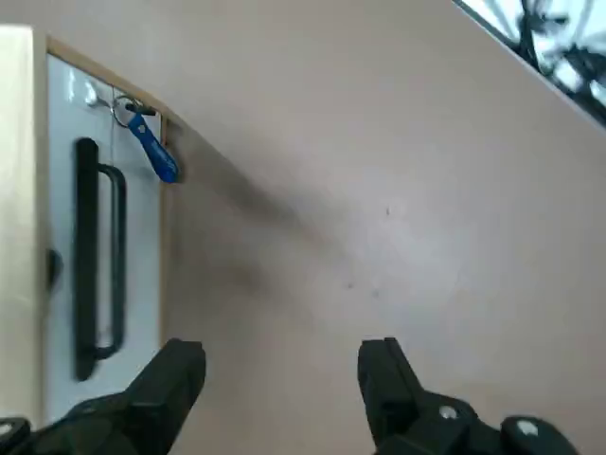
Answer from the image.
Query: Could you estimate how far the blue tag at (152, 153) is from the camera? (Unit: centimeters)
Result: ~37.5 centimeters
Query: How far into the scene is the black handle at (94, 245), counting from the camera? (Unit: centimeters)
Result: ~31.7 centimeters
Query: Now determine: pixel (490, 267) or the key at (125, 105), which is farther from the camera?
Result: pixel (490, 267)
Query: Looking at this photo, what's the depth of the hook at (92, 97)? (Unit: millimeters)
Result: ~300 millimeters
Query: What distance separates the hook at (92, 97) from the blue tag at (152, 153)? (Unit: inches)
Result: ~3.3 inches
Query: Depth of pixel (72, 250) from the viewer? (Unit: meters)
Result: ~0.296 meters
